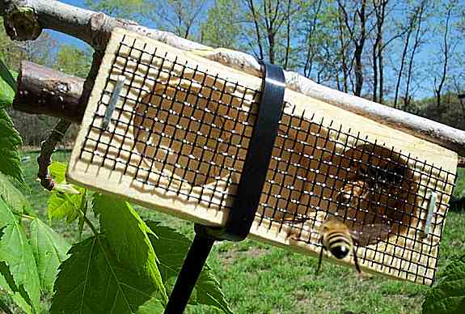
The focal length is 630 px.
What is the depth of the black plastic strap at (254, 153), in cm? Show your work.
Opposite edges: (281, 68), (211, 237)
Real span ≈ 3.4 cm
Span in pixels = sqrt((281 - 211)^2 + (237 - 68)^2) = 183 px
Distance = focal length * real span / span in pixels = 630 * 3.4 / 183 = 11.7 cm
